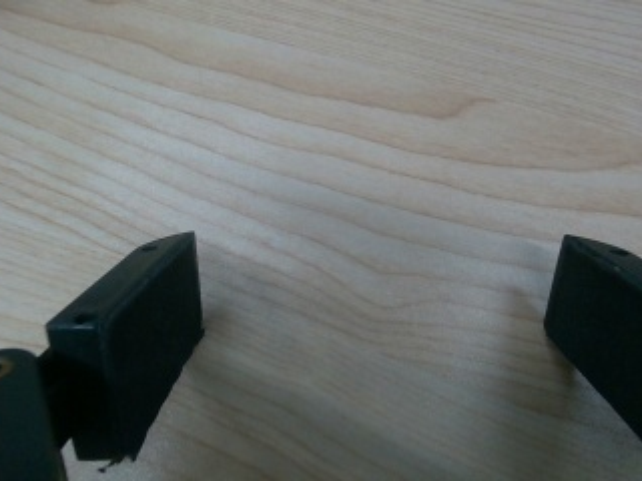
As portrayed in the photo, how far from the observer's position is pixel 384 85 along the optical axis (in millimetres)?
137

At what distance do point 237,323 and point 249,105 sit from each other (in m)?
0.07

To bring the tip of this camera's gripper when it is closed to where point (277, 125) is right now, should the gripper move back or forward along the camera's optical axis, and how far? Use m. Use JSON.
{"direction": "forward", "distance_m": 0.018}

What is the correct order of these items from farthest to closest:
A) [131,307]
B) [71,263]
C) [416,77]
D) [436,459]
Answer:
1. [416,77]
2. [71,263]
3. [436,459]
4. [131,307]

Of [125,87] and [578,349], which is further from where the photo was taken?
[125,87]

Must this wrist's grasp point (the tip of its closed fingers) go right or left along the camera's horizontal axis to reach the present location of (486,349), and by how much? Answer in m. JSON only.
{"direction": "right", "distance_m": 0.026}

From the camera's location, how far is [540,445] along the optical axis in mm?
89

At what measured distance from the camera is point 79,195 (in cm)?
12.1

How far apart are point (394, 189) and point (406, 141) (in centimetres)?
1.7

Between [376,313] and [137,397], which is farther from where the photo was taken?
[376,313]

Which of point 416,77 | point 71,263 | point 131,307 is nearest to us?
point 131,307

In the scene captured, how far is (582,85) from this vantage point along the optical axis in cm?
13.5

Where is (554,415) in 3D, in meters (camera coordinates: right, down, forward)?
(0.050, 0.037, 0.091)

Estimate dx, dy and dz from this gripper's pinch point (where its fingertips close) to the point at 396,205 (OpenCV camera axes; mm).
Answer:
(9, -16, 4)

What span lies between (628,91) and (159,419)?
0.16 meters

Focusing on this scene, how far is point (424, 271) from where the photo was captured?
0.11 meters

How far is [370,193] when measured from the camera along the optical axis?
4.66 inches

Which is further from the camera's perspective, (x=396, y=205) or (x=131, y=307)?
(x=396, y=205)

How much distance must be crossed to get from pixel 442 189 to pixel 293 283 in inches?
1.89

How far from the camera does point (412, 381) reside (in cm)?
9.5

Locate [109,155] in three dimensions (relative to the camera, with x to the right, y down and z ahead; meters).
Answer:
(-0.061, -0.025, 0.127)

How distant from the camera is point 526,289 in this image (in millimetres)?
104

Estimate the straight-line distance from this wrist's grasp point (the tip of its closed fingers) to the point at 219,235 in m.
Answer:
0.04

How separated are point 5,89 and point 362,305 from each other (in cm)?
13.3

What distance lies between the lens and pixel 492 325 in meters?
0.10

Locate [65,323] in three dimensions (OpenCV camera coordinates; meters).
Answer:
(-0.034, 0.011, 0.059)

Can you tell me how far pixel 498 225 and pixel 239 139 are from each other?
76 millimetres
